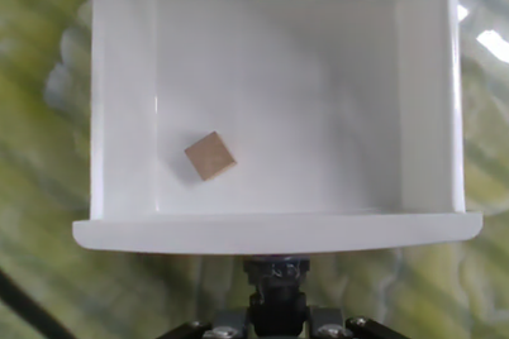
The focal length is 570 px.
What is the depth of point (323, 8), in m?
0.30
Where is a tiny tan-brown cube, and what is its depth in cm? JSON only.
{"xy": [210, 157], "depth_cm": 28.8}
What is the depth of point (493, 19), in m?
0.34
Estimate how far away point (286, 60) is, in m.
0.30
